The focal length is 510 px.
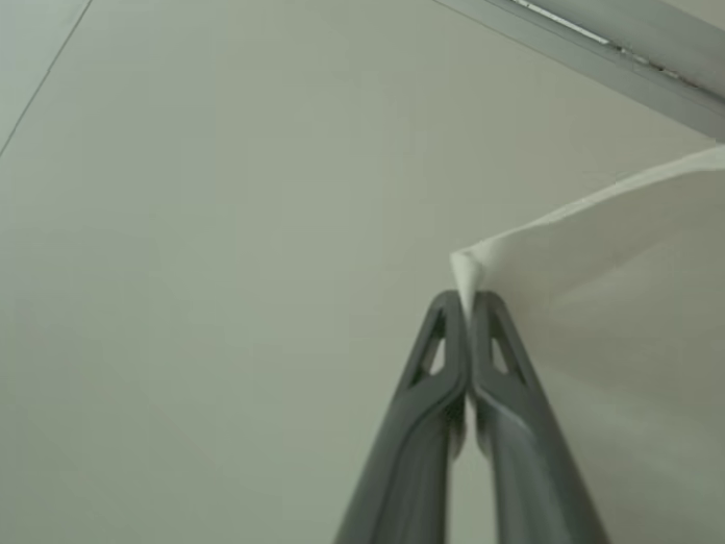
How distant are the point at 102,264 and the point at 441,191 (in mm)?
286

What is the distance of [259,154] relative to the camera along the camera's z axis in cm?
42.2

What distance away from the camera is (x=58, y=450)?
0.460m

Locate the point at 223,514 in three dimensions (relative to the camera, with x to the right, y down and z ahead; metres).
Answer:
(-0.102, 0.182, 0.406)

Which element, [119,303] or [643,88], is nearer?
[643,88]

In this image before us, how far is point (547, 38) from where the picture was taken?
34.7 cm

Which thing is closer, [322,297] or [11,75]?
[322,297]

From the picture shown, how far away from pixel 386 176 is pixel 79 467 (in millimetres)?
338

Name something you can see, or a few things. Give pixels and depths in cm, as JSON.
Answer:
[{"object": "grey rail", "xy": [545, 7], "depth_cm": 34.6}]

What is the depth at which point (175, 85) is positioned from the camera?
0.453 metres

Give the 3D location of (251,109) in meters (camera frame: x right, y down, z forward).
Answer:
(-0.086, -0.128, 0.428)

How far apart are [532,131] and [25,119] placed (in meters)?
0.447

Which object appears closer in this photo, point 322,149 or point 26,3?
point 322,149

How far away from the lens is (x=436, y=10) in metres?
0.380

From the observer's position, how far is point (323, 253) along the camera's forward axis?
0.397m

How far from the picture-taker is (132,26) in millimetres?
467

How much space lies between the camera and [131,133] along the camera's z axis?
462 mm

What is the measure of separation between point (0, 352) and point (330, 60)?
0.370 metres
